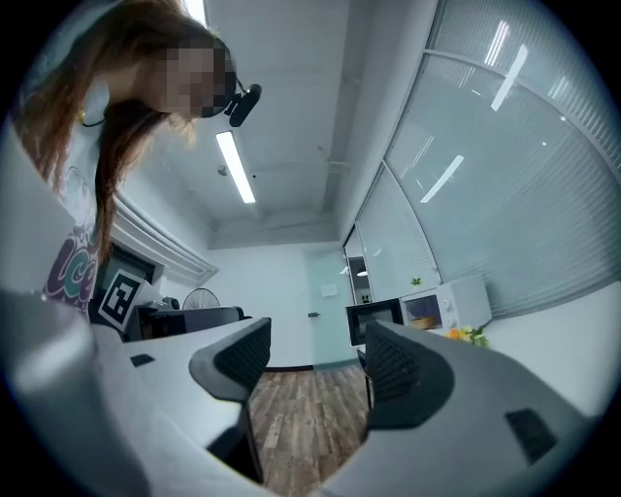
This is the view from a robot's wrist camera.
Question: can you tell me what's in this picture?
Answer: it's a fisheye view of a room with a wood-look floor, a pale door at the far end, black gripper fingers in front and a long-haired person leaning in on the left.

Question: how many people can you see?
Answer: just one

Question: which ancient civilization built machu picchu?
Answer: the inca

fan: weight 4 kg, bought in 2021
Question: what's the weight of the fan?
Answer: the fan weighs 4 kg.

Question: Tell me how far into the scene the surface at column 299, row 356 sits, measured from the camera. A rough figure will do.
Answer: Approximately 2.2 m.

